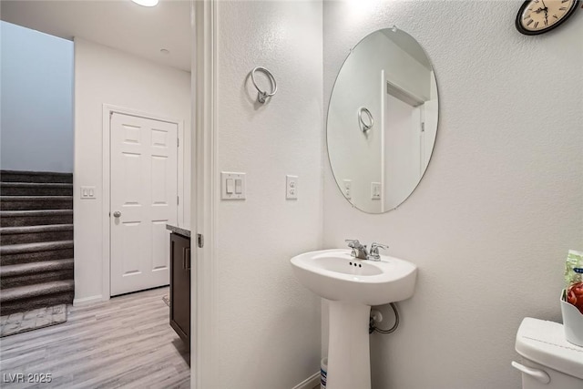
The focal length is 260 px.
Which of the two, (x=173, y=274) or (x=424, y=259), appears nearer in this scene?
(x=424, y=259)

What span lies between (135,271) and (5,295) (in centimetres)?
102

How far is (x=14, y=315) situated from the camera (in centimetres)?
231

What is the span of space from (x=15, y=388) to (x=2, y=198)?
2590 millimetres

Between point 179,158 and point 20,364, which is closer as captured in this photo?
point 20,364

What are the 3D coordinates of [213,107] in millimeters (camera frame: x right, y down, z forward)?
(-326, -366, 1077)

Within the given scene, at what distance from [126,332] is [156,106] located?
2.39 m

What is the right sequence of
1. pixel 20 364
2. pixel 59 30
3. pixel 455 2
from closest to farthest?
pixel 455 2, pixel 20 364, pixel 59 30

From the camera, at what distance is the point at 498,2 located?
0.98 metres

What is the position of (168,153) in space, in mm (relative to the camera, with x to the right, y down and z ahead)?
(-1507, -501, 3139)

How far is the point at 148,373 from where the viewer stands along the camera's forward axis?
1.60 metres

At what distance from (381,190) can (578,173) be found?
27.2 inches

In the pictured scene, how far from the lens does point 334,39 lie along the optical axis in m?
1.53

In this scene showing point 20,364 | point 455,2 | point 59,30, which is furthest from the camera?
point 59,30

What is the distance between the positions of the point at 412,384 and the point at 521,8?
1.61 metres

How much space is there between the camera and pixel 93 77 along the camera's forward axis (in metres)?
2.62

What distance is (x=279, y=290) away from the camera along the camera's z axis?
134 centimetres

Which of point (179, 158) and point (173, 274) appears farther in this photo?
point (179, 158)

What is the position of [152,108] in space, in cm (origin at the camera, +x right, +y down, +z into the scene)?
(-164, -101, 303)

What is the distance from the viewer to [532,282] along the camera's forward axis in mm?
909

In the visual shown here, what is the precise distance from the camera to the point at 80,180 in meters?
2.56

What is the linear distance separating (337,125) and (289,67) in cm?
42

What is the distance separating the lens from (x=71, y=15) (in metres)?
2.22
